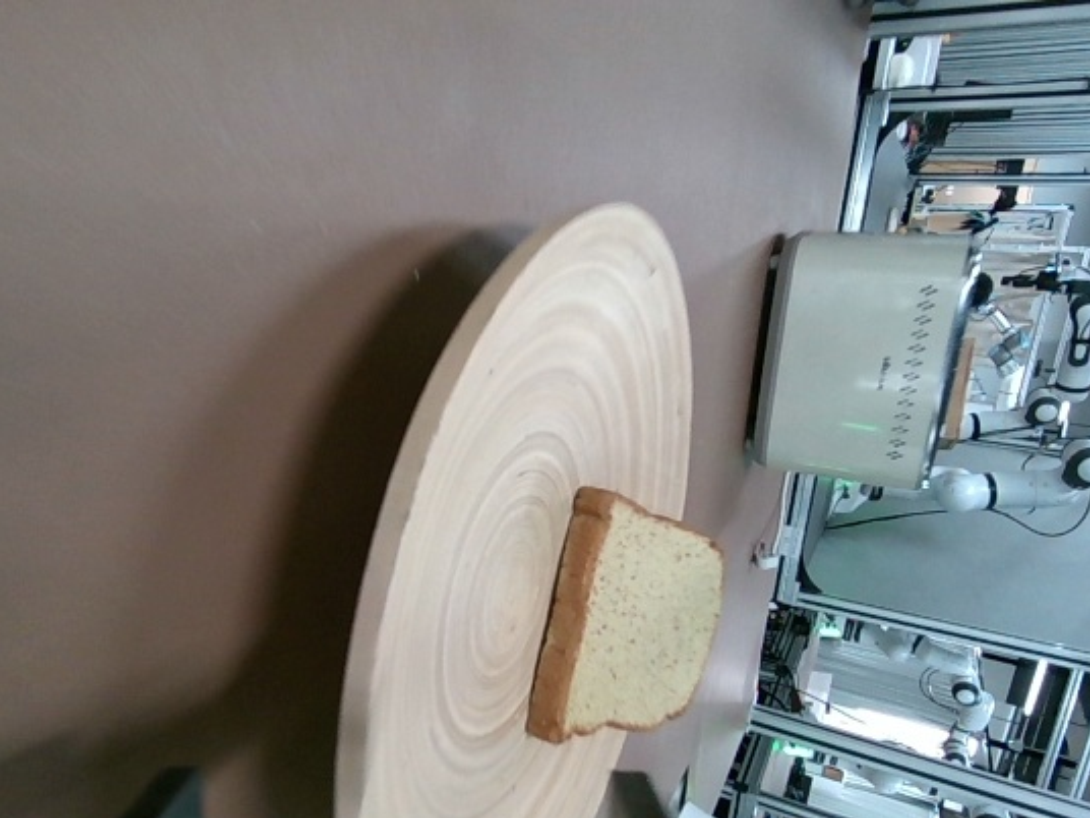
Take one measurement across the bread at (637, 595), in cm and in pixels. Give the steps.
True span ≈ 10.3 cm
Edges: (607, 726), (656, 516)
Apparent span = sqrt((656 - 607)^2 + (726 - 516)^2) = 216 px
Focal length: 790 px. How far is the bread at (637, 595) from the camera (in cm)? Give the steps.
Depth = focal length * true span / apparent span = 790 * 10.3 / 216 = 37.7 cm
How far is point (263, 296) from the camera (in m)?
0.191
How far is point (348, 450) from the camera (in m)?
0.233
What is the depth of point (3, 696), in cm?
15.1
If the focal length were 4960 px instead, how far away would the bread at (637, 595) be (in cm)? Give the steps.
Depth = focal length * true span / apparent span = 4960 * 10.3 / 216 = 236.5 cm
